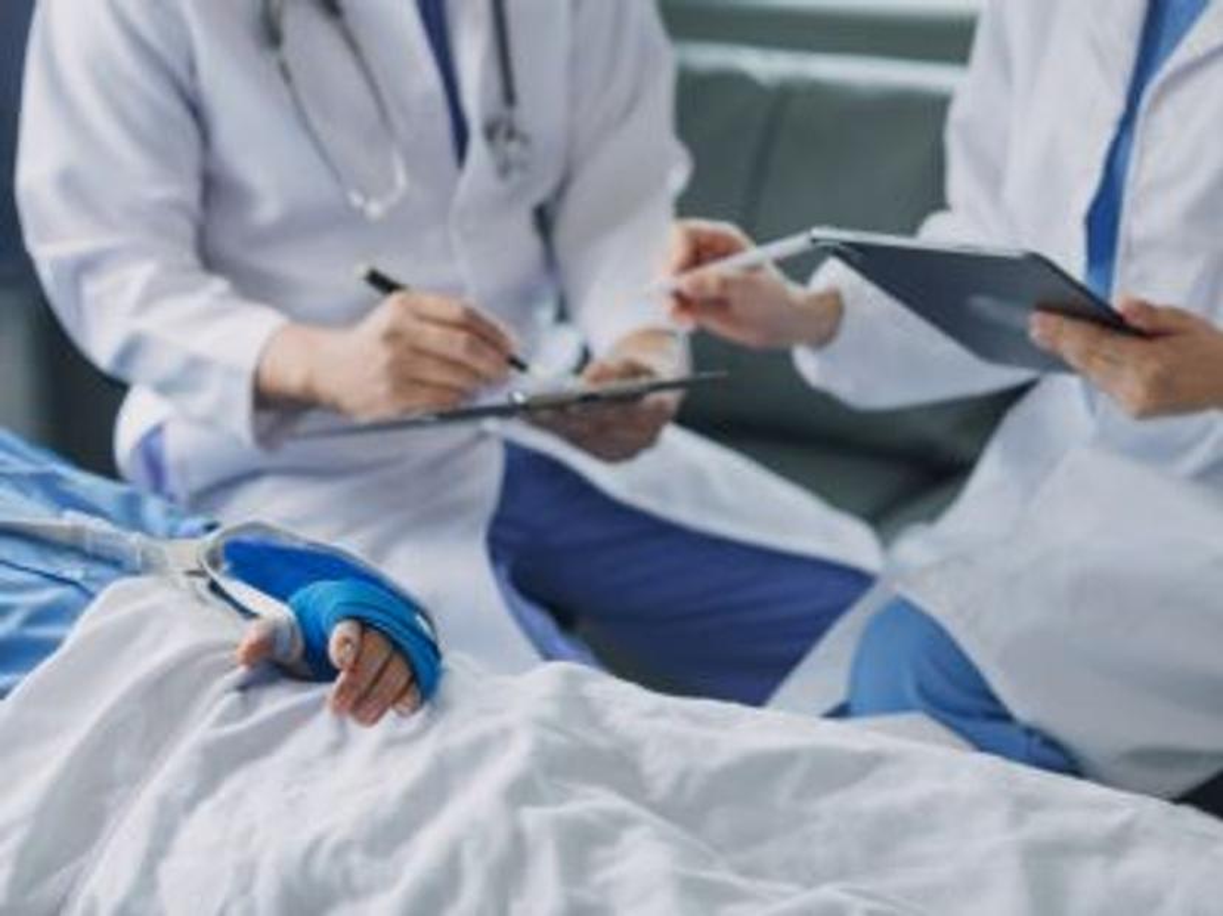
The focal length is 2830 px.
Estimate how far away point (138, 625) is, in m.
1.549
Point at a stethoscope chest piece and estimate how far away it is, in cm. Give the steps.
Location: (508, 147)
Endpoints: (501, 113), (516, 180)
Span in pixels = √((516 - 501)² + (180 - 113)²) = 69 px
True span ≈ 4.8 cm
Depth = focal length × true span / span in pixels = 2830 × 4.8 / 69 = 196.9 cm
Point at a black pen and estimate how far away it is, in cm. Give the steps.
Location: (399, 287)
Endpoints: (359, 269), (531, 371)
Span in pixels = √((531 - 359)² + (371 - 269)²) = 200 px
True span ≈ 12.9 cm
Depth = focal length × true span / span in pixels = 2830 × 12.9 / 200 = 182.5 cm
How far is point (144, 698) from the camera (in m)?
1.505
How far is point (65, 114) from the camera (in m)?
1.905
